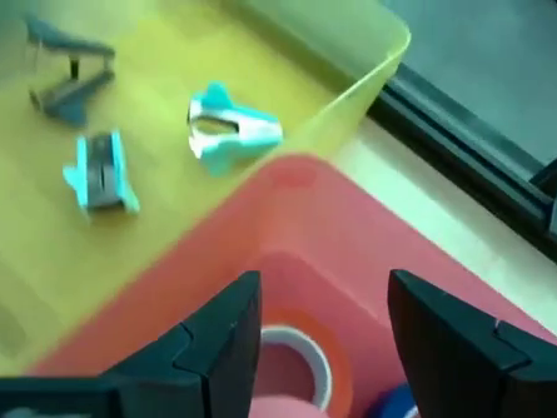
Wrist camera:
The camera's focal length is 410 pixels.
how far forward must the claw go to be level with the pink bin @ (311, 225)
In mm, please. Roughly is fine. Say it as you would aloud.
one hundred eighteen millimetres
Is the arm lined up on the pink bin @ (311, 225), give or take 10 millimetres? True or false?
false
